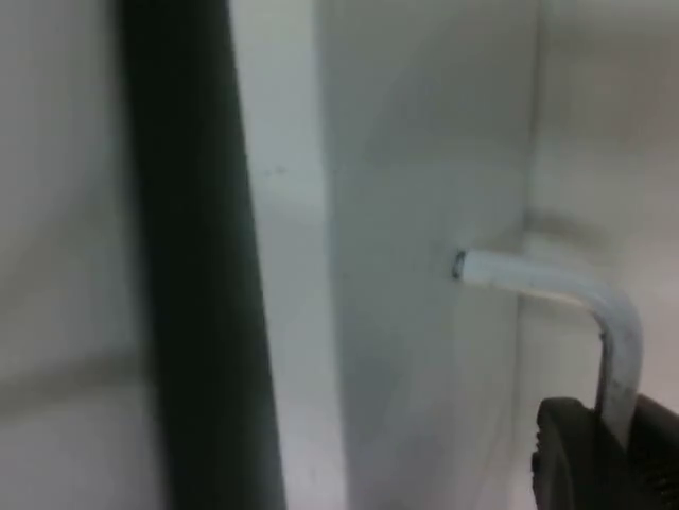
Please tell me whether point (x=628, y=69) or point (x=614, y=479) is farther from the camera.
point (x=628, y=69)
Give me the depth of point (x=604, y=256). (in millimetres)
139
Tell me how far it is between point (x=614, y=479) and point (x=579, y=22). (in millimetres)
85
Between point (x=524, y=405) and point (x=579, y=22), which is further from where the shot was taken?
point (x=524, y=405)
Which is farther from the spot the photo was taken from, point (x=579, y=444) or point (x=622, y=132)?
point (x=622, y=132)
